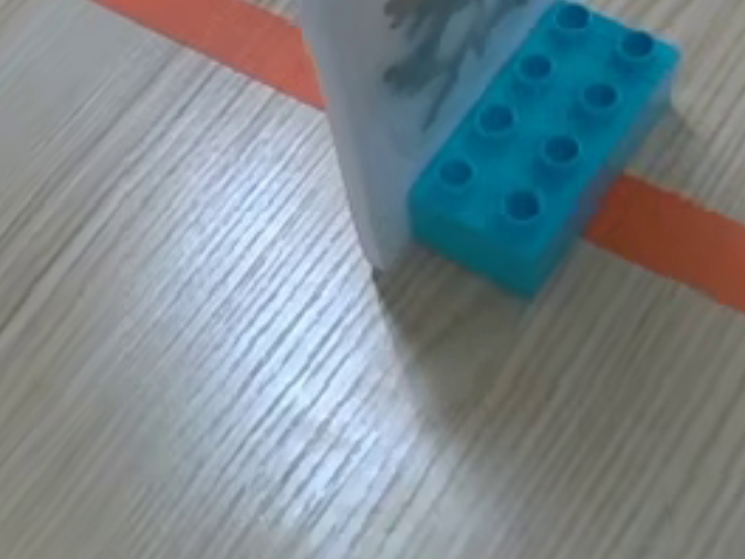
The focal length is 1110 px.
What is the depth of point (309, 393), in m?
0.248
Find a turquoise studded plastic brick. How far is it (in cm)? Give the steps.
Location: (562, 119)
Opposite edges: (460, 262), (621, 26)
Apparent span = √((621 − 460)² + (262 − 26)²) = 286 px
Actual span ≈ 6.6 cm
Distance = focal length × actual span / apparent span = 1110 × 6.6 / 286 = 25.6 cm
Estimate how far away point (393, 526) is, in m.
0.231
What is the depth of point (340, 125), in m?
0.205
